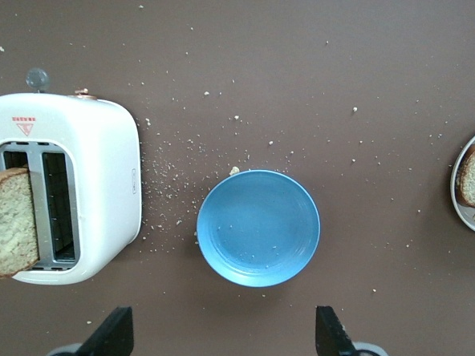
Which side should I shove the toaster from, right or left, so it slides out of the frame across the closer side edge?
Right.

Swinging the camera left or right would put the toaster closer to the centre of view. Which is it?
Left.

